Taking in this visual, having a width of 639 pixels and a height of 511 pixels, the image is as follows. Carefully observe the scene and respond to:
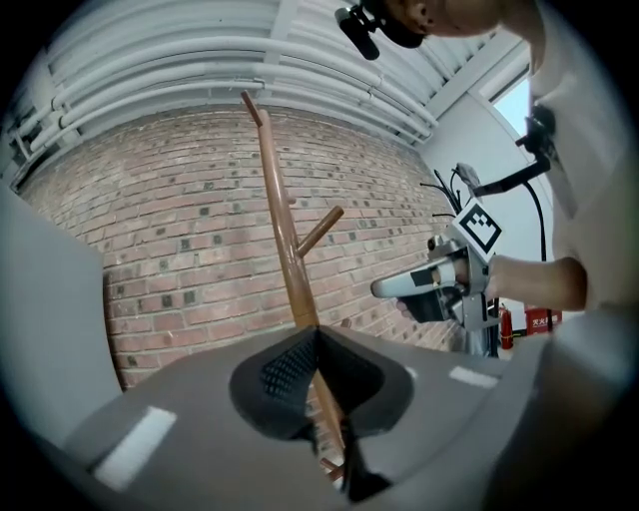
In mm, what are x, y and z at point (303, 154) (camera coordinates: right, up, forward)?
(-74, 535, 706)

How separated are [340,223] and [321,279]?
0.895 feet

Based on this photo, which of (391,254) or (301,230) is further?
(391,254)

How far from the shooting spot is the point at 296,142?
2.359ft

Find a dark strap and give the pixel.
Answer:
[358, 477]

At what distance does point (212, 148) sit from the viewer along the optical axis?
52.9 centimetres

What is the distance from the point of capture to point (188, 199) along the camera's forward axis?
0.439 m

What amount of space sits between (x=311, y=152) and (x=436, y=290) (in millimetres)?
858

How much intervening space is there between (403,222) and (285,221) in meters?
0.874

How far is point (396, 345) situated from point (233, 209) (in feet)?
1.949

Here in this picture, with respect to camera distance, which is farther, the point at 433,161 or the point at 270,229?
the point at 433,161

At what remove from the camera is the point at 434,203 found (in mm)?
1167

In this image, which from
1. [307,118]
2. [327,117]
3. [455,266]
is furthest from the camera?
[327,117]

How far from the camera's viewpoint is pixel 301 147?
2.360ft

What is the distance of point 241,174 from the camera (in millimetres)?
546

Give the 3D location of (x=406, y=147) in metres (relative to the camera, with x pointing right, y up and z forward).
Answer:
(1.076, 1.298, 1.415)

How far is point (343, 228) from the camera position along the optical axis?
651mm

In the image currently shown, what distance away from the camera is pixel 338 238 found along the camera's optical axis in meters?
0.625
